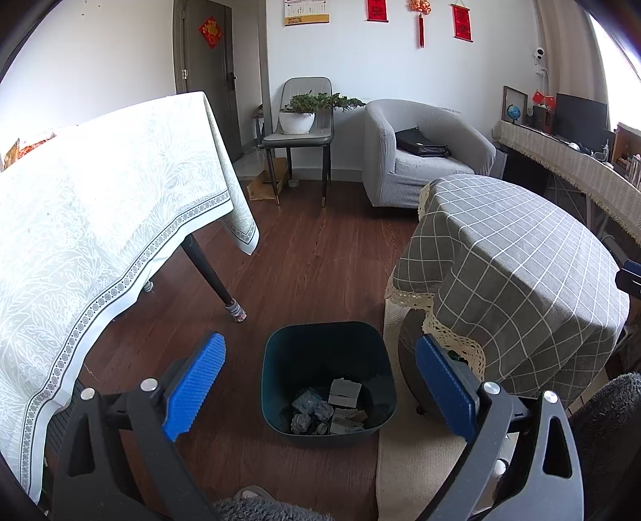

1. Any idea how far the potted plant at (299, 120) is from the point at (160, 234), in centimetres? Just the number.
124.1
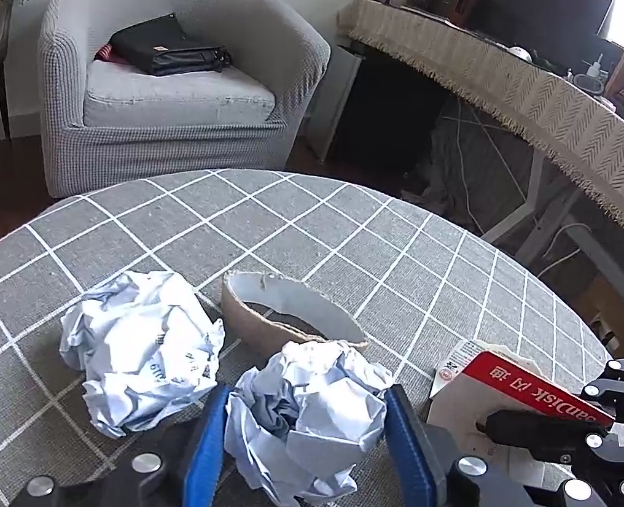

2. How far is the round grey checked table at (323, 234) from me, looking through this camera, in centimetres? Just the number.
23.3
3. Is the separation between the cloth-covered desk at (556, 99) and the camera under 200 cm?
Yes
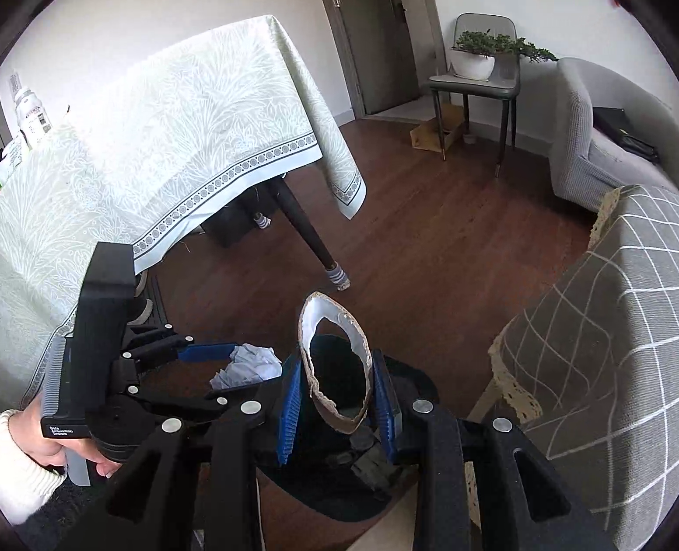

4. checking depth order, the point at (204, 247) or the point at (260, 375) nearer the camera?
point at (260, 375)
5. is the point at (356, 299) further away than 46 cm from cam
Yes
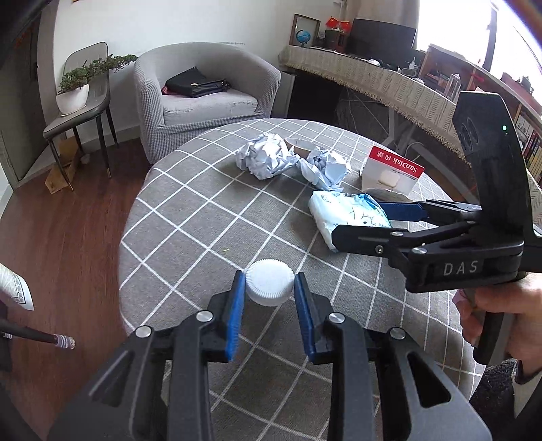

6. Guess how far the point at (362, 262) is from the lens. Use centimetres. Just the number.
16.4
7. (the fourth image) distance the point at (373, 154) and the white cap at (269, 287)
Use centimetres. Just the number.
19.8
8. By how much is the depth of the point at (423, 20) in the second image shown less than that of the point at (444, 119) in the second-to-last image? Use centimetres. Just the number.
33.9
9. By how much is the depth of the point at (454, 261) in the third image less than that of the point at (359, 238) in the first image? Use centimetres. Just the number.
44.1
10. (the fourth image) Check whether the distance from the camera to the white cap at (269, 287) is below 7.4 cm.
No
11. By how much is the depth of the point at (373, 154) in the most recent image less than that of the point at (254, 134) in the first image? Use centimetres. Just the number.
272.7
